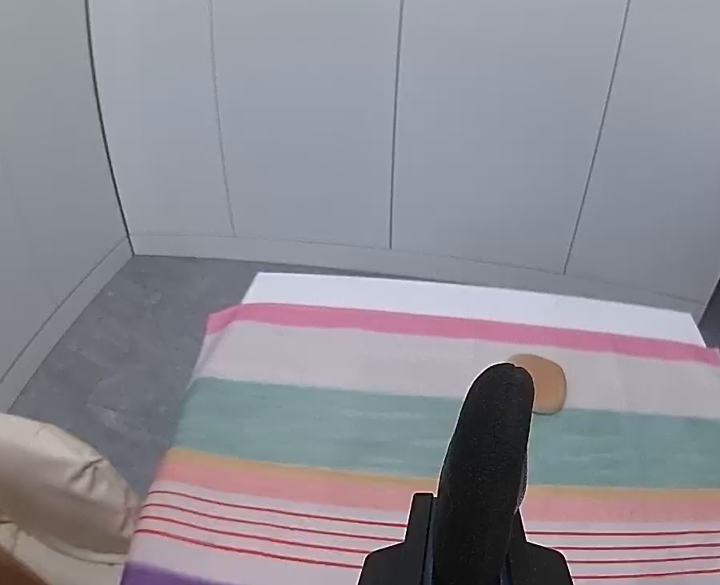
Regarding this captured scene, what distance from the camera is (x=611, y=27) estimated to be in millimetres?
837

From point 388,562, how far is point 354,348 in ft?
1.306

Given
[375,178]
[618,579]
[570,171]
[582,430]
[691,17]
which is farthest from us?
[375,178]

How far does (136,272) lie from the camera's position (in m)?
1.475

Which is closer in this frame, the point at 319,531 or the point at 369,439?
the point at 319,531

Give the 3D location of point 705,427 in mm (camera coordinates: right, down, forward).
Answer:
(329, 120, 372)

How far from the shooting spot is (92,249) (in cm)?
136.0

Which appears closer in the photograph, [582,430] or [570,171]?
[582,430]

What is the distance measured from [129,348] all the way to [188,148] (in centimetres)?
55.6

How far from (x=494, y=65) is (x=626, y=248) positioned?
1.878 feet

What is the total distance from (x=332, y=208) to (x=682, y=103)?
90.3 centimetres

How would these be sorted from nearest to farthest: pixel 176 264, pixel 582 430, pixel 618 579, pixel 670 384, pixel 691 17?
pixel 618 579 → pixel 582 430 → pixel 670 384 → pixel 691 17 → pixel 176 264

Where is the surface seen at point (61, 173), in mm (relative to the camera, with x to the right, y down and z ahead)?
(-851, -369, 1173)

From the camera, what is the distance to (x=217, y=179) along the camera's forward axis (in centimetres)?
132.7

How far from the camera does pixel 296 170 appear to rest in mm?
1253

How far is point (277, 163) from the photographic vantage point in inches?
49.44

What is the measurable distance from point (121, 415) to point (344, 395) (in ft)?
2.693

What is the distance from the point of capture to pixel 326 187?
126.3cm

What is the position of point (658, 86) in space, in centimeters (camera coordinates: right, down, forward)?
(61.8, -49.2, 87.2)

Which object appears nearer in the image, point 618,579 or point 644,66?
point 618,579

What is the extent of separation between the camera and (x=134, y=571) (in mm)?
297

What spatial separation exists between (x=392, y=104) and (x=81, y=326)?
3.414ft

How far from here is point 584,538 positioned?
301mm
